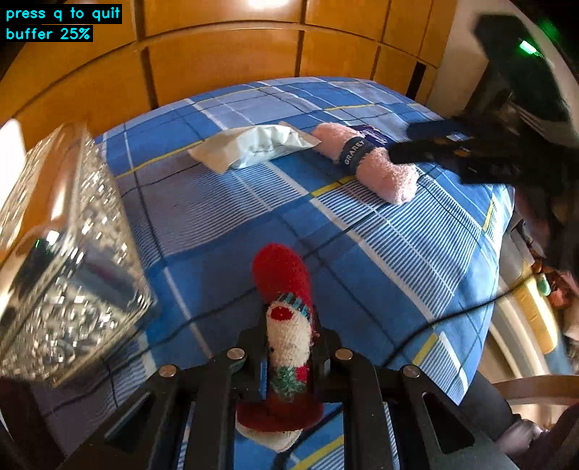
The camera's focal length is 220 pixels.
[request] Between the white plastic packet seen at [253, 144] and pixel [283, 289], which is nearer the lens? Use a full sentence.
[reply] Of pixel [283, 289] and the white plastic packet seen at [253, 144], the camera is closer to pixel [283, 289].
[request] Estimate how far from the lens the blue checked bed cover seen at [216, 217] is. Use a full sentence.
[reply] Looking through the camera, the blue checked bed cover seen at [216, 217] is about 172 mm away.
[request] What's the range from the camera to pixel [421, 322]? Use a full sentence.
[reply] The depth of pixel [421, 322] is 136 mm.
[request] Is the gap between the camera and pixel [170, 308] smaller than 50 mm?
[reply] Nope.
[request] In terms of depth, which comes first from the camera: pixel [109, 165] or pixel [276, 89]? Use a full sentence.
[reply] Between pixel [109, 165] and pixel [276, 89], the lens is nearest to pixel [109, 165].
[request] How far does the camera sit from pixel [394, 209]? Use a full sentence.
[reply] The z-distance from the camera to pixel [394, 209] is 195 mm.
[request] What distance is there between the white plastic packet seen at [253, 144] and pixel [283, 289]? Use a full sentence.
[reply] The real-world distance between the white plastic packet seen at [253, 144] and pixel [283, 289] is approximately 143 mm.
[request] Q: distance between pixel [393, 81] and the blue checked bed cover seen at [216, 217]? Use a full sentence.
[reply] A straight line from pixel [393, 81] to the blue checked bed cover seen at [216, 217] would be 1049 mm long.
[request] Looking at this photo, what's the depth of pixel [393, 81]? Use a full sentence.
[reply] Measured from the camera, pixel [393, 81] is 690 mm away.
